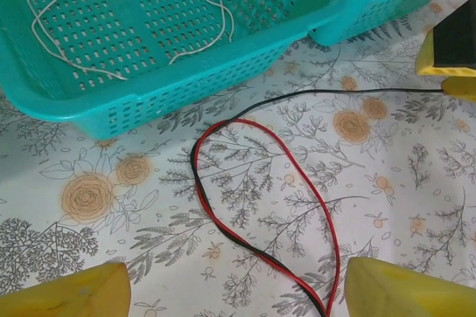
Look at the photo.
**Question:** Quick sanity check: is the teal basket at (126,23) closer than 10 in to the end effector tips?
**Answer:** no

